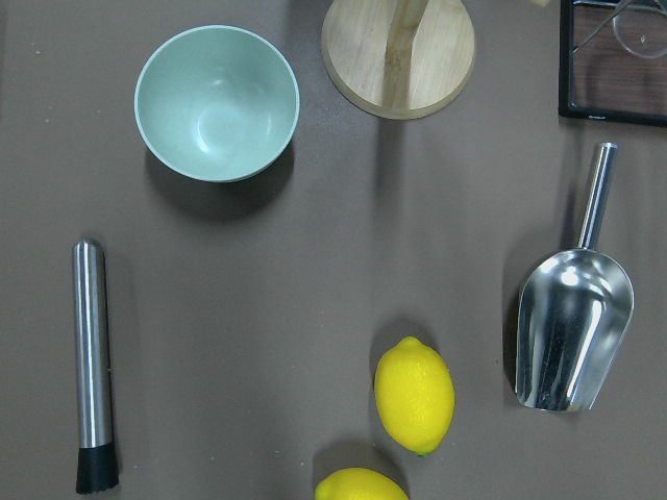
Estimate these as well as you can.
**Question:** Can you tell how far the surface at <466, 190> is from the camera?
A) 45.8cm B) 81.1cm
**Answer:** A) 45.8cm

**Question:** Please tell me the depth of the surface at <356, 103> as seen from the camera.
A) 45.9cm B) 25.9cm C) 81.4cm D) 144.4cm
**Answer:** A) 45.9cm

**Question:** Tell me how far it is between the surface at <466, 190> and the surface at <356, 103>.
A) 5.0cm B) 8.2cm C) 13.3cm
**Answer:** C) 13.3cm

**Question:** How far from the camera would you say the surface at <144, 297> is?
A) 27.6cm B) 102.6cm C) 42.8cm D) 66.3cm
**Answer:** C) 42.8cm

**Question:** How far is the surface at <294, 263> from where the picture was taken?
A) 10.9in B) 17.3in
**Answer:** B) 17.3in

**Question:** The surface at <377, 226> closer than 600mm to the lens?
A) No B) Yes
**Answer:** B) Yes

